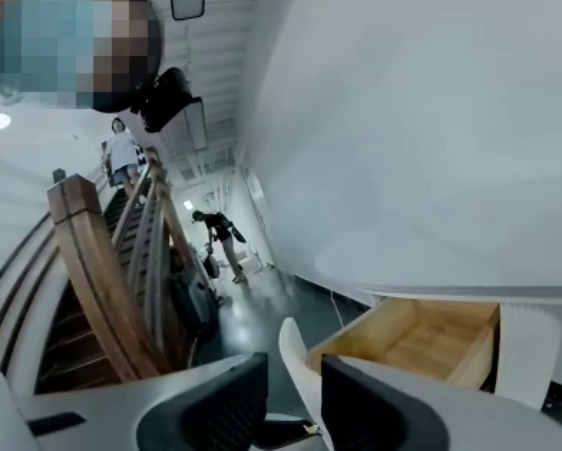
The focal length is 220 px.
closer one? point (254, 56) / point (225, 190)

Point (254, 56)

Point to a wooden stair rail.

(105, 266)

